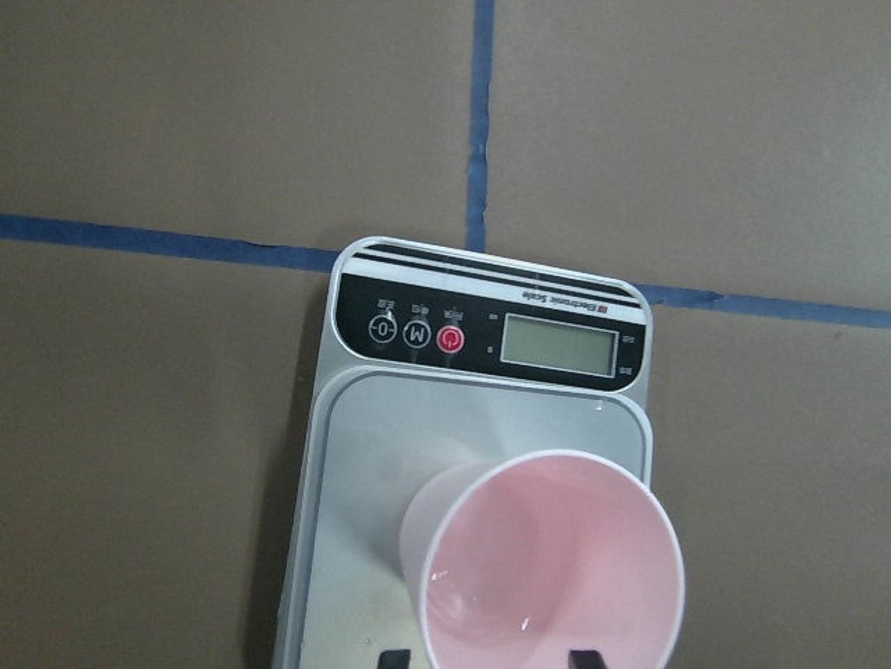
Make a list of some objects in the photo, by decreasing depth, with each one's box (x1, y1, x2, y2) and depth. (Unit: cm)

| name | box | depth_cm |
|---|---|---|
| electronic kitchen scale | [273, 237, 652, 669] | 27.2 |
| pink plastic cup | [400, 450, 685, 669] | 24.6 |

